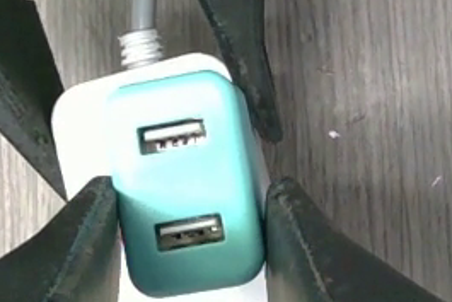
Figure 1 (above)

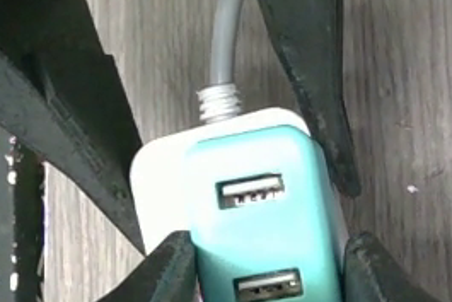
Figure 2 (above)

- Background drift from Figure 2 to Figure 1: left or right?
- left
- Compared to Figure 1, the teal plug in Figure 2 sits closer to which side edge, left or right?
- right
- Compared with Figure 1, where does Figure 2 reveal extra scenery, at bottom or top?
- top
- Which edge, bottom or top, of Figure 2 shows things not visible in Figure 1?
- top
